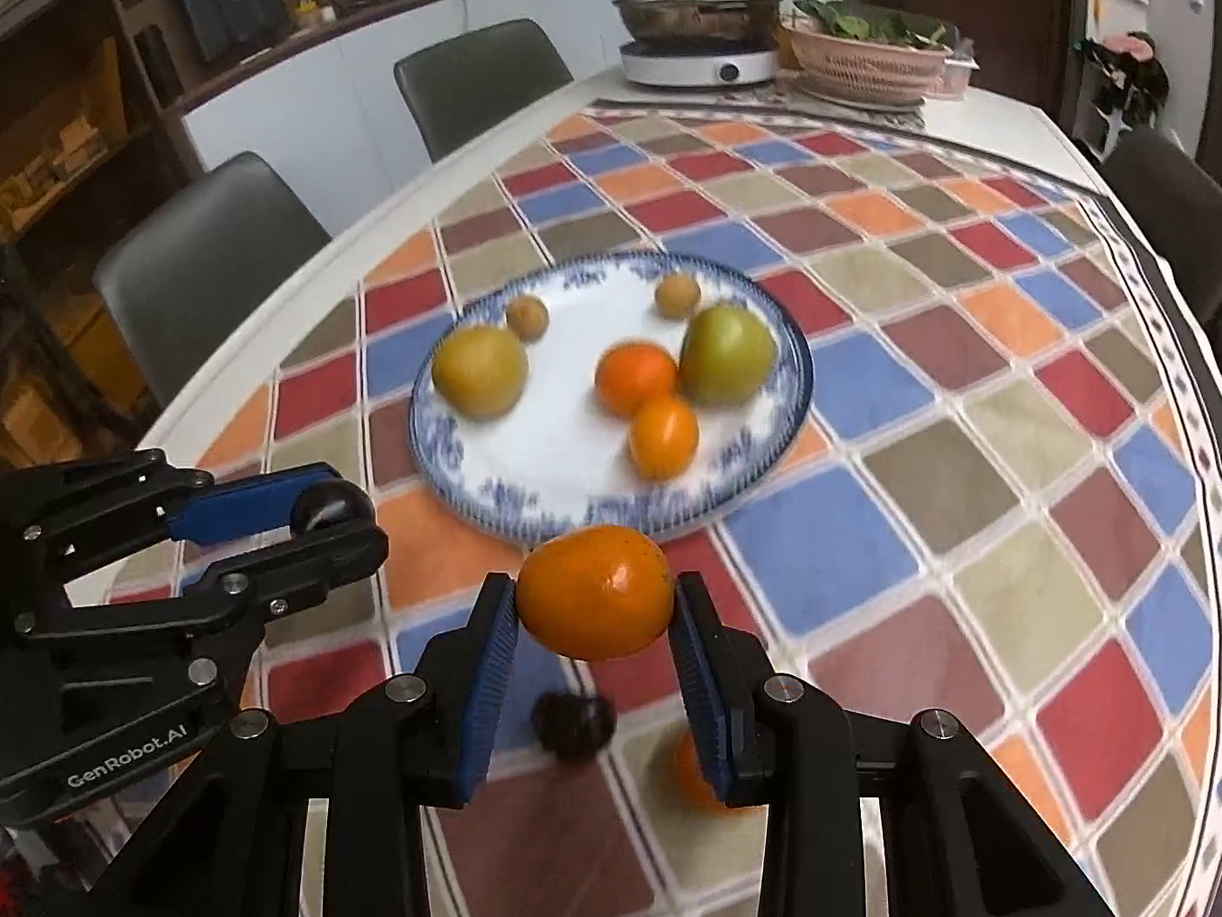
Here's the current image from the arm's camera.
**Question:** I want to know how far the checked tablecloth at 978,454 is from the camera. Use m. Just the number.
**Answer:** 0.224

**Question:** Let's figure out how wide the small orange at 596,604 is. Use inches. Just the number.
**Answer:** 1.4

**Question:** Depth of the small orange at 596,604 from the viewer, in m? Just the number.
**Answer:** 0.108

